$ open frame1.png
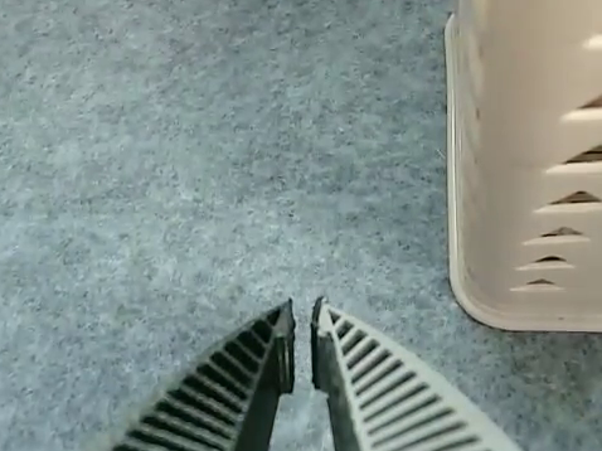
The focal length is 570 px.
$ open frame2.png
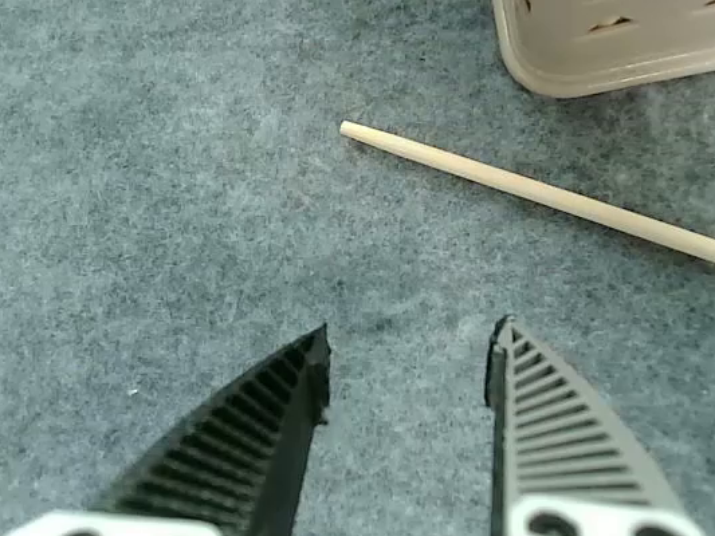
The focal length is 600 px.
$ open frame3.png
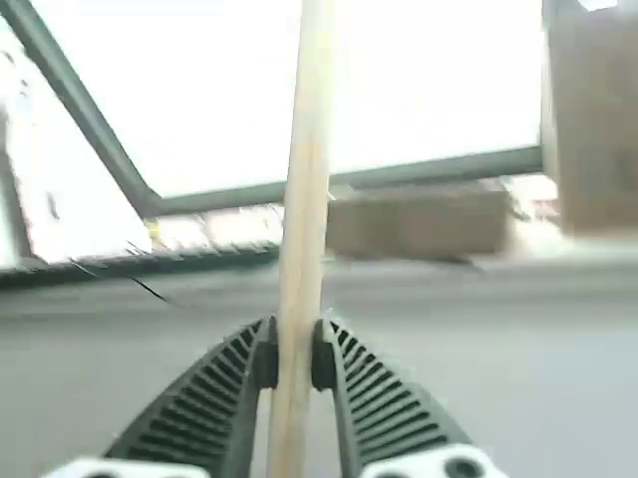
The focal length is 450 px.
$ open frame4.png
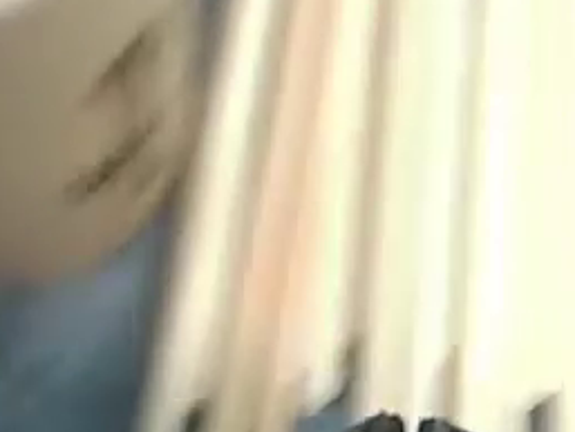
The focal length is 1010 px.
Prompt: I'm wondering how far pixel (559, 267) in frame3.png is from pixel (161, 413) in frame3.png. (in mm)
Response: Best guess: 324 millimeters.

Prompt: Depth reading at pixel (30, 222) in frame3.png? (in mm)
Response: I'd estimate 726 millimeters.

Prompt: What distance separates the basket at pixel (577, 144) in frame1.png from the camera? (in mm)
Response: 92 millimeters, roughly.

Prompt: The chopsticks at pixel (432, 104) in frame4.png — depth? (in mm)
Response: About 171 millimeters from the camera.

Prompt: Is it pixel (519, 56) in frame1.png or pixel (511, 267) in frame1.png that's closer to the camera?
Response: Pretty sure it's pixel (519, 56) in frame1.png.

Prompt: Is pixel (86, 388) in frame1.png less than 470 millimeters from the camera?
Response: Yes

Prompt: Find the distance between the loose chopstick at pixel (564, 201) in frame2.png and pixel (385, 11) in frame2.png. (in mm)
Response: About 81 millimeters.

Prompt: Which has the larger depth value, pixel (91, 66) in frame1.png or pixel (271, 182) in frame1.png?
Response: Pixel (91, 66) in frame1.png is farther.

